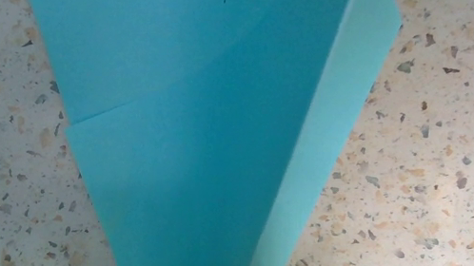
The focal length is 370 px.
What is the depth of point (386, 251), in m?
0.10
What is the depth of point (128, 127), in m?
0.10
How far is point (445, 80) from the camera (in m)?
0.10
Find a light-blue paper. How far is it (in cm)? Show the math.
Location: (215, 62)
Endpoints: (82, 174), (368, 92)
Apparent size = √((368 - 82)² + (174 - 92)²) = 298 px
True size ≈ 8.3 cm
Distance = focal length × true size / apparent size = 370 × 8.3 / 298 = 10.3 cm
